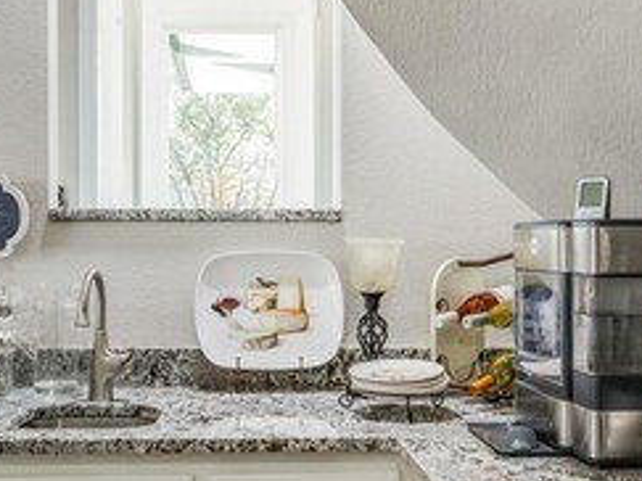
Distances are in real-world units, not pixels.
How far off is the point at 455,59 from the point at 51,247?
3.88ft

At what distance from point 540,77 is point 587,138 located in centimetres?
20

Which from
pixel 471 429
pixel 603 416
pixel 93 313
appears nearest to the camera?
pixel 603 416

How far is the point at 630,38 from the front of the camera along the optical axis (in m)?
1.83

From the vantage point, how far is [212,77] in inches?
169

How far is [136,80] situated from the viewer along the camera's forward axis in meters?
3.86

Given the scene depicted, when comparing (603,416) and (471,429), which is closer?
(603,416)

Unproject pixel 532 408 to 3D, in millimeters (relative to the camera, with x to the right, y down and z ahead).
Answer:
(412, 330, 1879)

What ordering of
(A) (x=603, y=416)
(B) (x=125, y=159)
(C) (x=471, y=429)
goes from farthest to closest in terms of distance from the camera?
(B) (x=125, y=159)
(C) (x=471, y=429)
(A) (x=603, y=416)

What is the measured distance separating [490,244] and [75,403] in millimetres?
1165

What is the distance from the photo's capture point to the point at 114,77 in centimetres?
332

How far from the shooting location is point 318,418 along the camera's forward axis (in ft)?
6.92

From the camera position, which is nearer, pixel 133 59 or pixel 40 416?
pixel 40 416

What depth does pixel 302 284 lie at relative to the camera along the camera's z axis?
2515 millimetres

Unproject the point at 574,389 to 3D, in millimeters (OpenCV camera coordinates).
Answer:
(447, 265, 1704)

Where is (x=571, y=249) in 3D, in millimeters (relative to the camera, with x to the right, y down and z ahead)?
(445, 16, 1711)

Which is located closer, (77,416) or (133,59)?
(77,416)

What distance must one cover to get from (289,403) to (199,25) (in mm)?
2496

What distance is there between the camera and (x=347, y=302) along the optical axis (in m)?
2.54

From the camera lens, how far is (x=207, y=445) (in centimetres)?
188

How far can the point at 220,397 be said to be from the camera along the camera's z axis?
2339 millimetres

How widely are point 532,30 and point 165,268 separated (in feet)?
3.81

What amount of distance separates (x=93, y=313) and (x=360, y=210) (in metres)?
0.76
